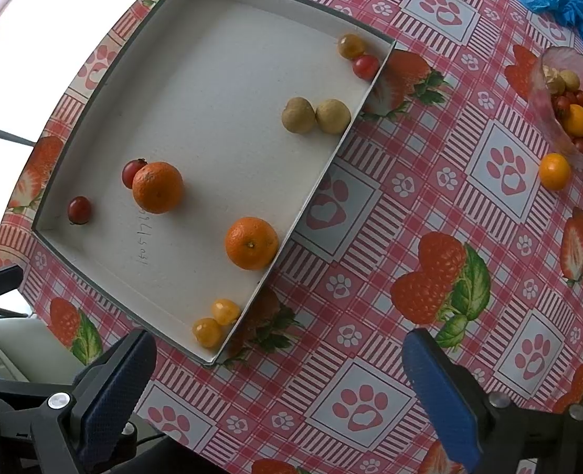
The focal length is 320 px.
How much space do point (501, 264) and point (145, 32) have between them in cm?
39.0

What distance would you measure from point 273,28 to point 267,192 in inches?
6.27

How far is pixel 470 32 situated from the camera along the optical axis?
0.814ft

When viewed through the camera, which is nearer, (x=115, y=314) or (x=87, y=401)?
(x=87, y=401)

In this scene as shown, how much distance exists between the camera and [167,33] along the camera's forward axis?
0.259m

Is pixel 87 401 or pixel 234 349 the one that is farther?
pixel 234 349

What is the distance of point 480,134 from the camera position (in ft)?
0.811

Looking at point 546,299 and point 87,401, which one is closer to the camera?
point 87,401

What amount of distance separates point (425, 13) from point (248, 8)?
0.179 metres

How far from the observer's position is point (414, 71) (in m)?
0.252

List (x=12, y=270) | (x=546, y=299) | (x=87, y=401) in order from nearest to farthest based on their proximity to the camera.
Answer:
(x=87, y=401) → (x=12, y=270) → (x=546, y=299)

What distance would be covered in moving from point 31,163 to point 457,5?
0.475 metres

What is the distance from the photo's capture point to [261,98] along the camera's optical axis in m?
0.255

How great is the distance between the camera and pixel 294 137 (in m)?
0.254

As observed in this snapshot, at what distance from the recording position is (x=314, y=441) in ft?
0.816

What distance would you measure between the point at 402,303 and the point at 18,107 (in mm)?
1037

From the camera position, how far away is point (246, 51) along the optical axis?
256 millimetres

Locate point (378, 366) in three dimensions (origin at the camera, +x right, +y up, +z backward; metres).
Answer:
(0.073, -0.107, -0.249)

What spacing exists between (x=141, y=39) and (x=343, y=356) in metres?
0.340

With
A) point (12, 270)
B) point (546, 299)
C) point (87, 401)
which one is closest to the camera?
point (87, 401)

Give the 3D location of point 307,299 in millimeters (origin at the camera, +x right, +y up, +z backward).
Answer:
(13, -50, -253)

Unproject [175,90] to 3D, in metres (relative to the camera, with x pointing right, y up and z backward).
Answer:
(-0.104, 0.134, -0.258)

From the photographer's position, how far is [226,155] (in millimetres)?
256
